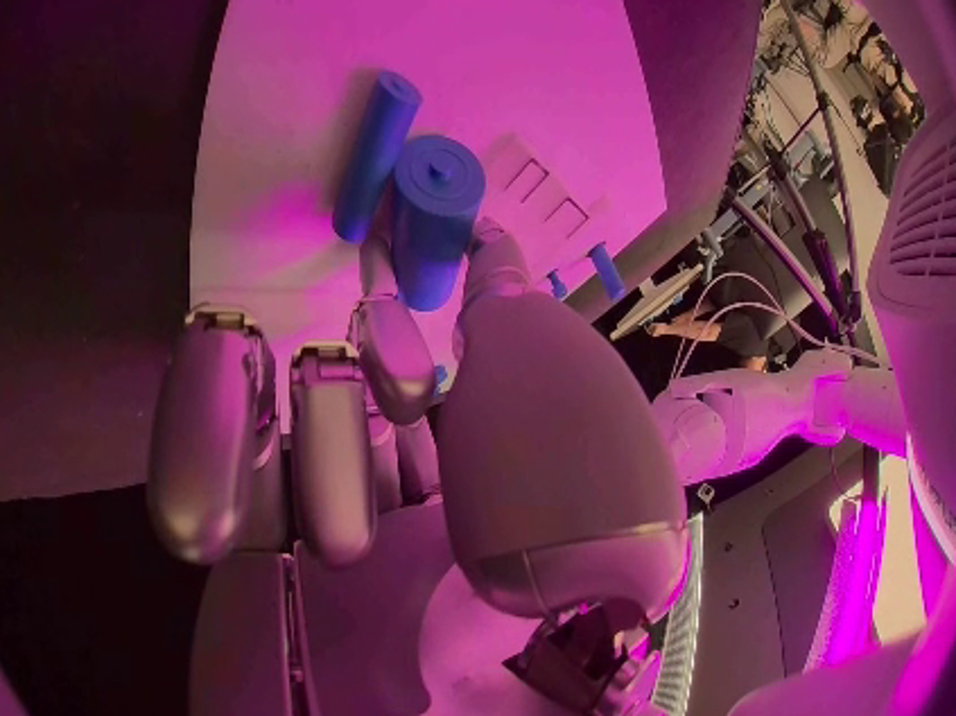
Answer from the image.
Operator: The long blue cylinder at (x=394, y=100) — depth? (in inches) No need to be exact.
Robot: approx. 3 in
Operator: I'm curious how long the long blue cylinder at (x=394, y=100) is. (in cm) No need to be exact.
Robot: approx. 5 cm
